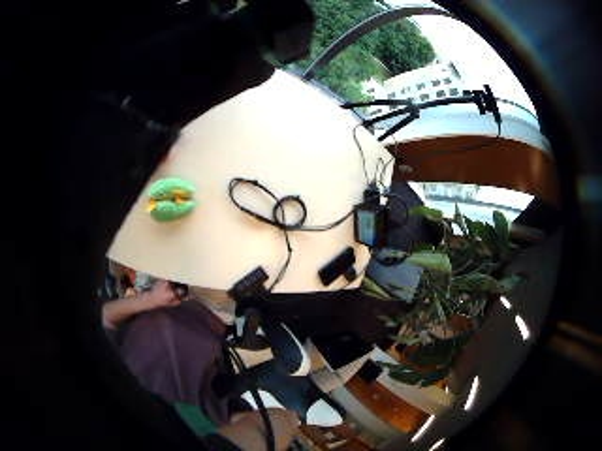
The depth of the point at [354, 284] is 0.502 m.
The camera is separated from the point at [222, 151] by 0.254 m.
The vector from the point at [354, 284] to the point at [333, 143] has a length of 0.502 m.
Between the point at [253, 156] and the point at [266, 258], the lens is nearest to the point at [253, 156].
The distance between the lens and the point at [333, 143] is 0.373 m.
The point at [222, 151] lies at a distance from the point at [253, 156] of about 0.066 m.
